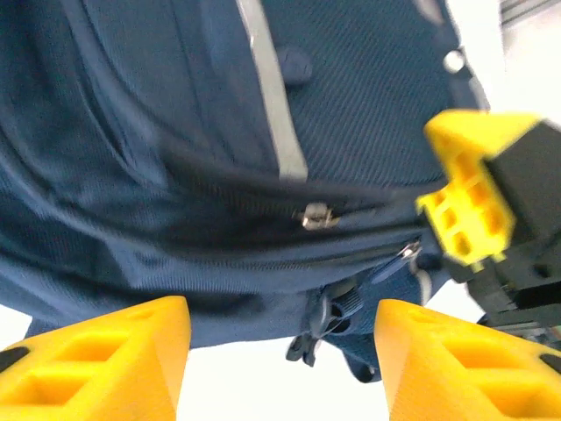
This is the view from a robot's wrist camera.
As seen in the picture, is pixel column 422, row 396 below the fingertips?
yes

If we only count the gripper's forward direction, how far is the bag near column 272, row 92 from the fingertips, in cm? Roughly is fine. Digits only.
5

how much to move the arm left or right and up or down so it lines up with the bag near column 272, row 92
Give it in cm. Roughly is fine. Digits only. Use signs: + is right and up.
+0, +5

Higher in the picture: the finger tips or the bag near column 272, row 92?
the bag near column 272, row 92

